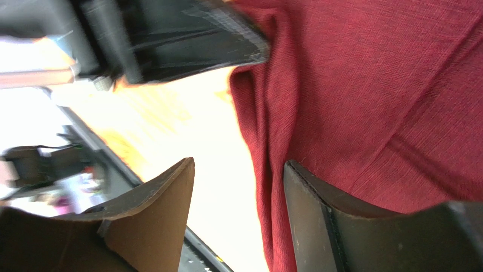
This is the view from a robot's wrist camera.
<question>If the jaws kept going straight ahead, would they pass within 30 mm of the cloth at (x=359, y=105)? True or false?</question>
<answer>false</answer>
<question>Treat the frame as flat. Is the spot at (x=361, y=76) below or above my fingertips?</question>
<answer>In the frame, the spot at (x=361, y=76) is above the fingertips.</answer>
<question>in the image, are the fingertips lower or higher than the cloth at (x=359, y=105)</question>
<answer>The fingertips are lower in the image.</answer>
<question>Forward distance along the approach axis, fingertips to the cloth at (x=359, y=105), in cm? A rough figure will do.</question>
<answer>About 3 cm, forward only.</answer>
